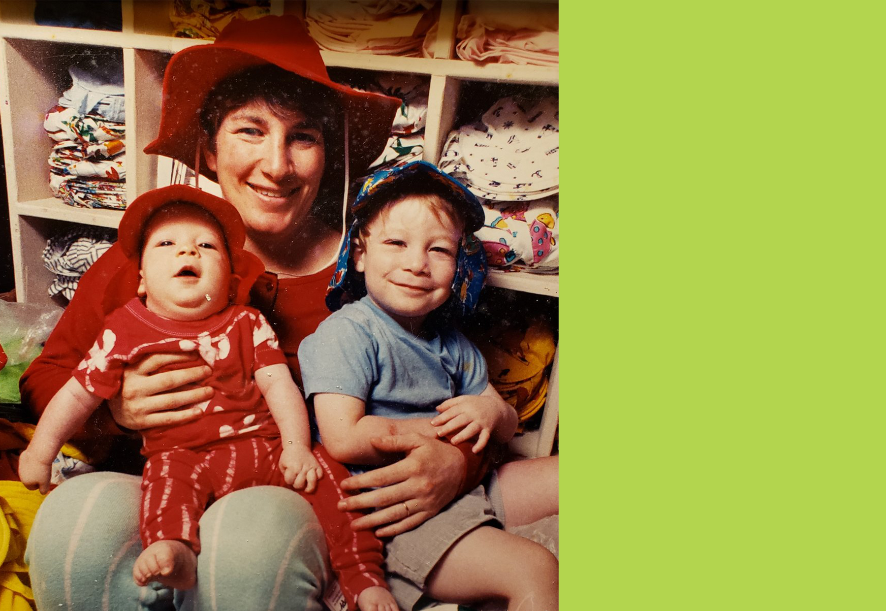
Input: Does a 10 centimeters opening suffice to grasp the baby's red outfit near (220, 431) across its width? Yes or no?
Output: No.
Input: Does a 50 centimeters opening suffice to grasp the red sun hat near (251, 52) across its width? Yes or no?
Output: Yes.
Input: Does a 10 centimeters opening suffice to grasp the patterned sun hat near (416, 186) across its width? Yes or no?
Output: No.
Input: In this picture, how far from the camera is the patterned sun hat near (416, 186)? Reply in plain English.
Output: It's about 102.4 centimeters away.
Input: Find the depth of the baby's red outfit near (220, 431). Reply in plain English.
Output: Its depth is about 101.4 centimeters.
